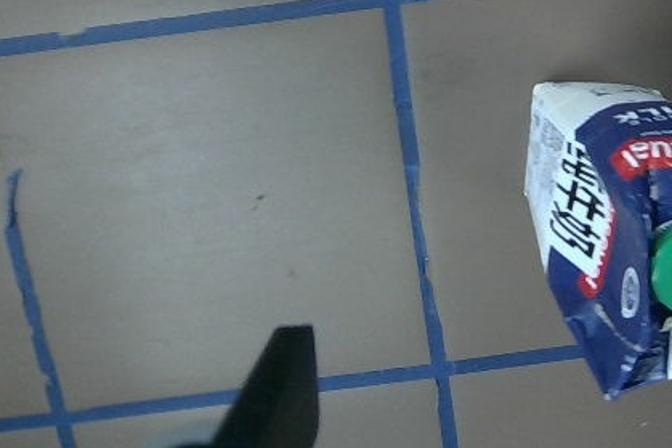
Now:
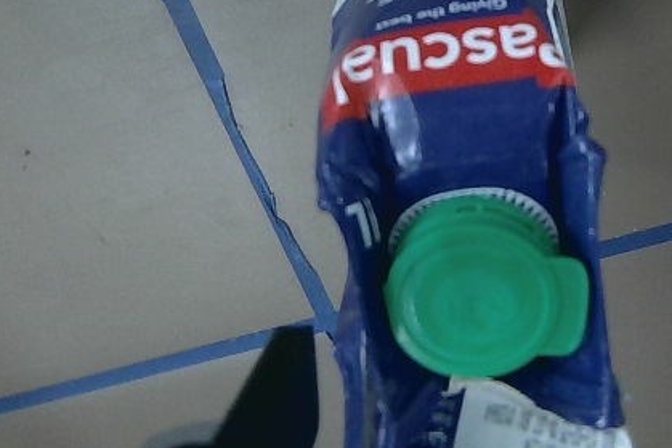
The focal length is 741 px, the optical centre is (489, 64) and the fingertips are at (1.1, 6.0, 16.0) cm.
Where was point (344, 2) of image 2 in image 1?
[584, 121]
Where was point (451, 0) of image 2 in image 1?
out of view
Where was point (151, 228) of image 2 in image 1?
[329, 271]
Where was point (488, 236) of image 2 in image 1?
out of view
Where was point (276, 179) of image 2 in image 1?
[433, 247]
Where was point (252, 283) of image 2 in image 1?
[387, 328]
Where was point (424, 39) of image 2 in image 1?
[671, 143]
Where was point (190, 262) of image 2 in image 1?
[349, 304]
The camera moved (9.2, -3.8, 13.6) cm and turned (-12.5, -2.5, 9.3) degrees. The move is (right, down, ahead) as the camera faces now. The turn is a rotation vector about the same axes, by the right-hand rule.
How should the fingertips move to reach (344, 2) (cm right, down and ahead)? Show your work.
Match in image 1: (584, 121)
Lens distortion: small
Corrected for the turn = (584, 121) rotated by (12.5, 2.5, -9.3) degrees = (613, -60)
Parallax in x = 613 − 344 = 269 px
Pixels from centre = 613 − 489 = 124 px
Depth = (focal length × move right − pixels from centre × move ahead) ÷ parallax = (741 × 9.2 − 124 × 13.6) ÷ 269 = (6817.2 − 1686.4) ÷ 269 = 5130.8 ÷ 269 = 19.1 cm
Right of the camera = (x − centre x) × depth ÷ focal length = (344 − 489) × 19.1 ÷ 741 = -3.7 cm
Down from the camera = (y − centre y) × depth ÷ focal length = (2 − 64) × 19.1 ÷ 741 = -1.6 cm
From the fingertips = (right, down, depth) − fingertips = (-3.7, -1.6, 19.1) − (1.1, 6.0, 16.0) = (-4.8, -7.6, 3.1) cm
Between the fingers? no
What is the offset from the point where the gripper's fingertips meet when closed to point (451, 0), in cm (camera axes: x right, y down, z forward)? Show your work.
Match in image 1: out of view, so can't triangulate
Depth by eye ≈ 14.8 cm
Right of the camera = (x − centre x) × depth ÷ focal length = (451 − 489) × 14.8 ÷ 741 = -0.8 cm
Down from the camera = (y − centre y) × depth ÷ focal length = (0 − 64) × 14.8 ÷ 741 = -1.3 cm
From the fingertips = (right, down, depth) − fingertips = (-0.8, -1.3, 14.8) − (1.1, 6.0, 16.0) = (-1.9, -7.3, -1.2) cm
Between the fingers? no
